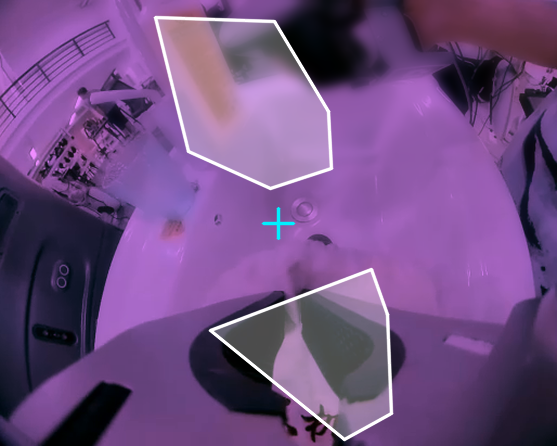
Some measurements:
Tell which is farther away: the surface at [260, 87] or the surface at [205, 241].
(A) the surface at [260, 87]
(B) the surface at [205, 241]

(A)

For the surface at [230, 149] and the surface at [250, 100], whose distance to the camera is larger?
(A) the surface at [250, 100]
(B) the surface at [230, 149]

(A)

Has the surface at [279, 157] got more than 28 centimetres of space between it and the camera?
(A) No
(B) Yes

(B)

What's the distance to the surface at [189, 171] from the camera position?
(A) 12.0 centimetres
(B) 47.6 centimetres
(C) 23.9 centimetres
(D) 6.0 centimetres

(C)

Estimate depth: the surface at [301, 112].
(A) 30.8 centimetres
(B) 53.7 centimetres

(A)

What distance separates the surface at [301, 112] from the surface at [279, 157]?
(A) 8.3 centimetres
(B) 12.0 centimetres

(B)

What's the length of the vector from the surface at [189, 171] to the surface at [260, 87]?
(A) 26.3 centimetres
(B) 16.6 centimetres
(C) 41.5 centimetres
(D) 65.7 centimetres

(A)

